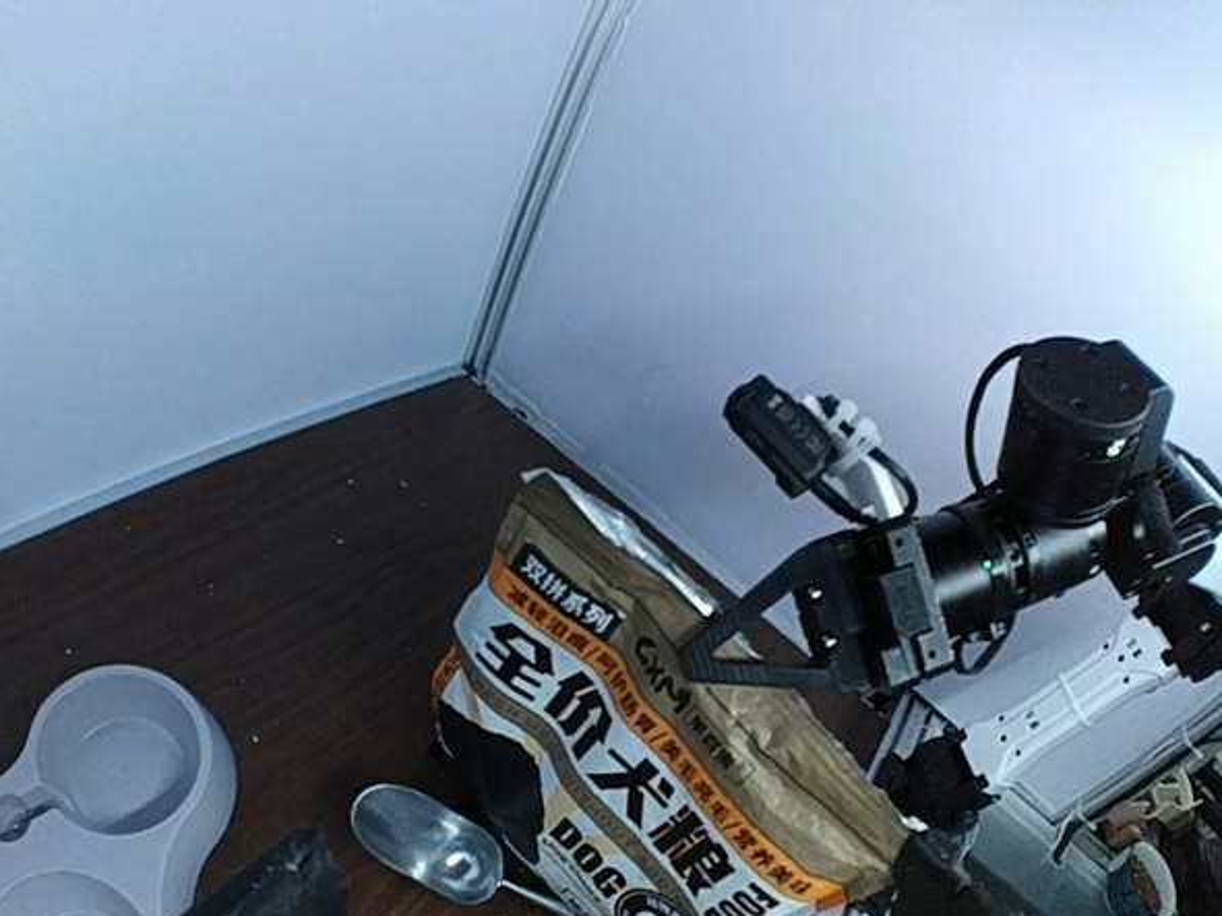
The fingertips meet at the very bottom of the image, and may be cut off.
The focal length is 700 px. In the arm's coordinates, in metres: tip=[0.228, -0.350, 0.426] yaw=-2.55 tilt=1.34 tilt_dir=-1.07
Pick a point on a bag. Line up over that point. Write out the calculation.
Bag: at (697, 817)
Going straight down, the gripper lands: below the image
Offset right in the image: about 0.109 m
Offset up in the image: about 0.112 m
Image right, in the arm's axes = (cos(yaw), sin(yaw)) = (cos(-2.55), sin(-2.55)) = (-0.830, -0.558)
Image up, in the arm's axes = (-sin(yaw), cos(yaw)) = (0.558, -0.830)
Move = offset right * image right + offset up * image up = 0.109 * (-0.830, -0.558) + 0.112 * (0.558, -0.830) = (-0.028, -0.154) m
Goal = tip + move = (0.228, -0.350) + (-0.028, -0.154) = (0.200, -0.504) m
Length of the move = sqrt((-0.028)^2 + (-0.154)^2) = 0.157 m
Lined up already (within 0.02 m)? 0.157 >= 0.02, so no
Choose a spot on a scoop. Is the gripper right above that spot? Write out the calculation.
Scoop: at (416, 836)
Going straight down, the gripper lands: below the image
Offset right in the image: about -0.005 m
Offset up in the image: about 0.158 m
Image right, in the arm's axes = (cos(yaw), sin(yaw)) = (cos(-2.55), sin(-2.55)) = (-0.830, -0.558)
Image up, in the arm's axes = (-sin(yaw), cos(yaw)) = (0.558, -0.830)
Move = offset right * image right + offset up * image up = -0.005 * (-0.830, -0.558) + 0.158 * (0.558, -0.830) = (0.092, -0.128) m
Goal = tip + move = (0.228, -0.350) + (0.092, -0.128) = (0.320, -0.478) m
Length of the move = sqrt(0.092^2 + (-0.128)^2) = 0.158 m
Lined up (within 0.02 m)? 0.158 >= 0.02, so no
